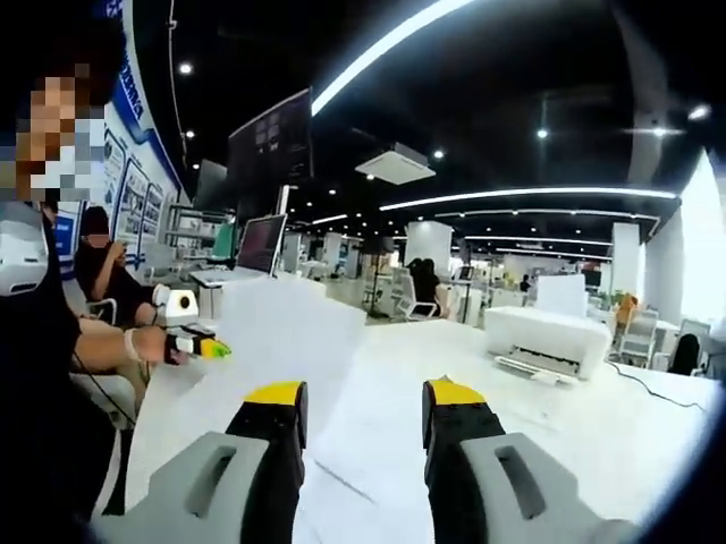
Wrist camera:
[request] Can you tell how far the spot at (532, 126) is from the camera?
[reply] Estimated at 187.1 cm.
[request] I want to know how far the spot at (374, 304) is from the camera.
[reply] I'd estimate 486.7 cm.
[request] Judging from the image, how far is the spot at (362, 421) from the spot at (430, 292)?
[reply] Around 291.5 cm.
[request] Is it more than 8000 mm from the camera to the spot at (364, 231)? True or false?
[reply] False
